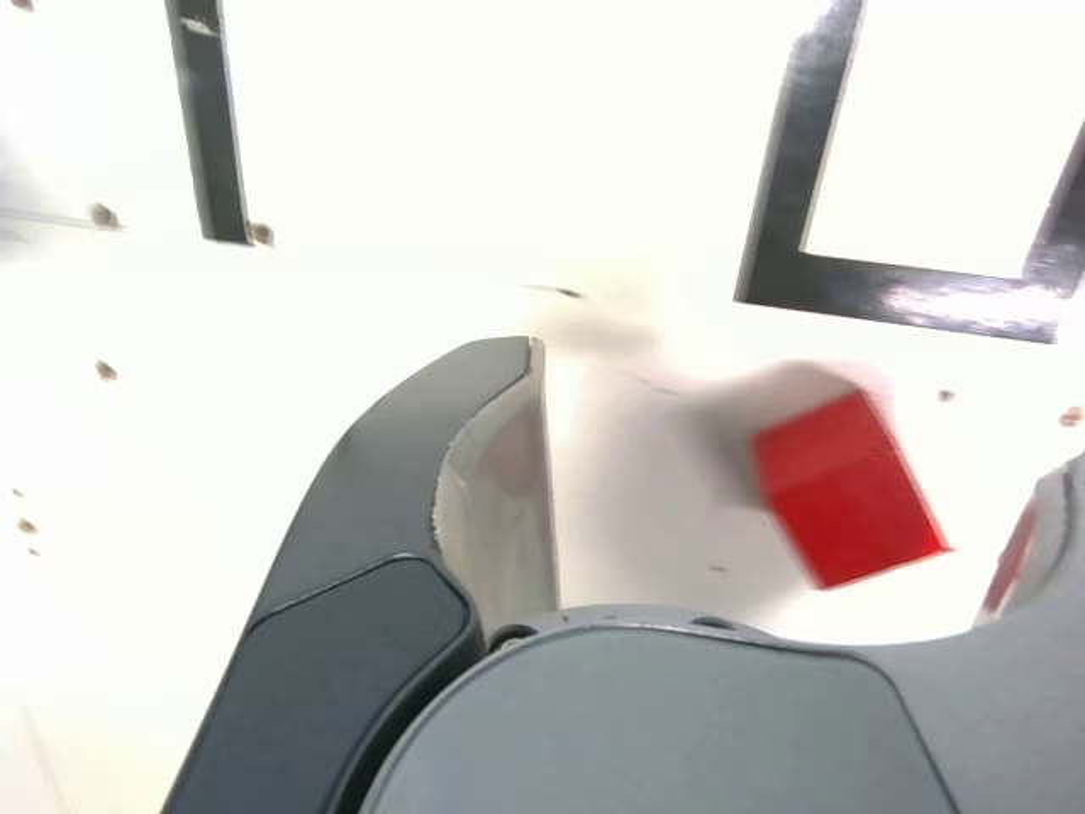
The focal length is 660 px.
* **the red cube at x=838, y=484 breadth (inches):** 1.5
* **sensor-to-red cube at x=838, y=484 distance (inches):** 7.4
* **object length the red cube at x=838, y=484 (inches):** 2.1
